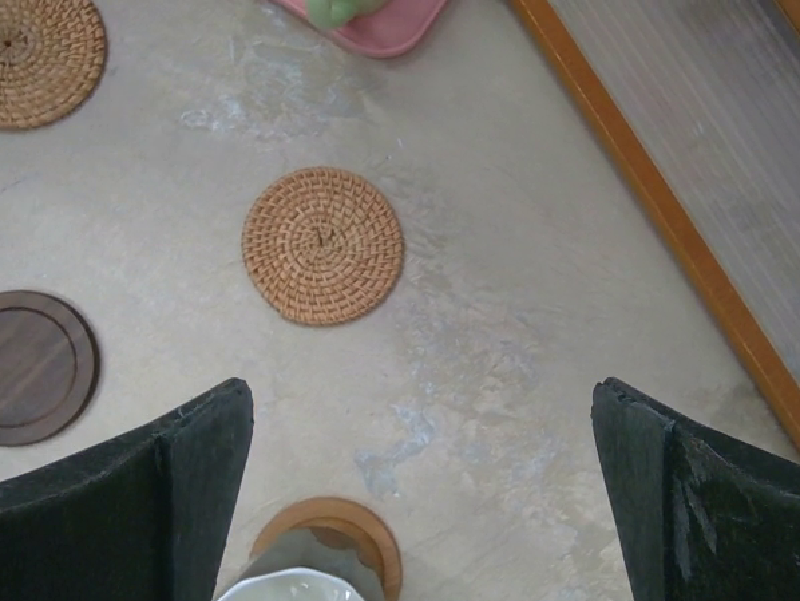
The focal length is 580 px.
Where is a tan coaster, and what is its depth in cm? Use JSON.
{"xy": [324, 248], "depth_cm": 35.9}
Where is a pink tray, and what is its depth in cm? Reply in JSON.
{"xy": [383, 34], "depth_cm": 37.7}
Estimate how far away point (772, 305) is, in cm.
38.8
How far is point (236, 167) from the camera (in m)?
0.36
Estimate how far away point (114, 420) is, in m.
0.34
